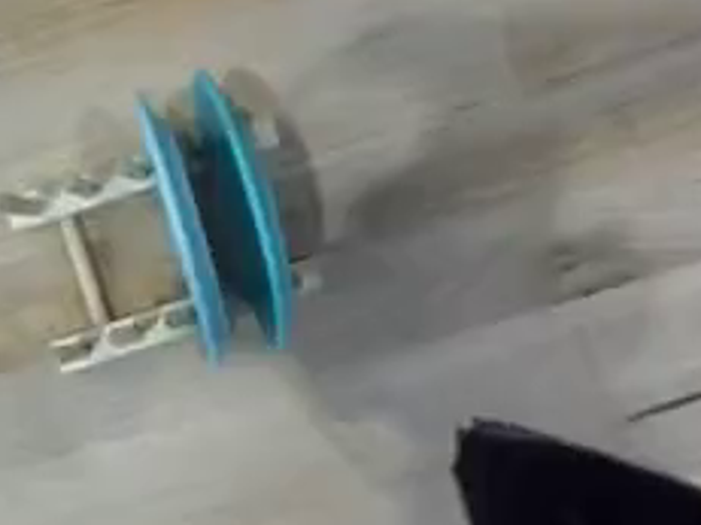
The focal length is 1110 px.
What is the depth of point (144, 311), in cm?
51.0
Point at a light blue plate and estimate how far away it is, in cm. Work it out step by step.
Pixel: (159, 141)
Opposite edges: (151, 110), (221, 349)
Apparent span = √((221 - 151)² + (349 - 110)²) = 249 px
True span ≈ 9.3 cm
Depth = focal length × true span / apparent span = 1110 × 9.3 / 249 = 41.5 cm
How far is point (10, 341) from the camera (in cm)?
51.9
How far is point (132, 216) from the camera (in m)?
0.509
